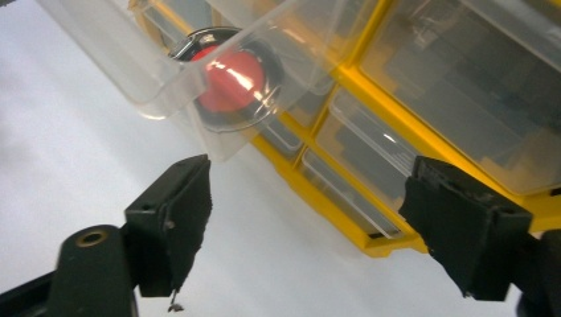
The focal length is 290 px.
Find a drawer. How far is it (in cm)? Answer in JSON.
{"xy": [322, 176], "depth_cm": 27.2}
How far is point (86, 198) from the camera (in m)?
0.330
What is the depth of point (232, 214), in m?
0.344
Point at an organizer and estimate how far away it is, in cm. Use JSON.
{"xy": [404, 79], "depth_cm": 15.2}
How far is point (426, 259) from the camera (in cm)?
35.3
